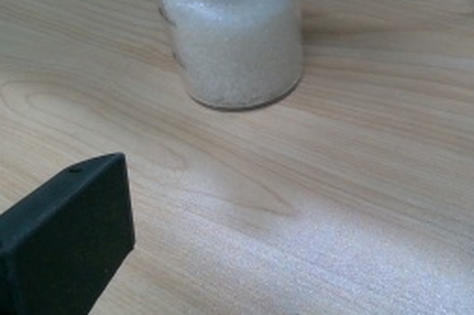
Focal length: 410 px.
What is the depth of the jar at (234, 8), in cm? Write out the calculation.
Actual span ≈ 6.7 cm
Opposite edges: (162, 12), (297, 6)
Span in the image = √((297 − 162)² + (12 − 6)²) = 135 px
Depth = focal length × actual span / span in the image = 410 × 6.7 / 135 = 20.3 cm
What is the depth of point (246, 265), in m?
0.165
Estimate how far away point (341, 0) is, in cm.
30.7
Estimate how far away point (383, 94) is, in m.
0.230
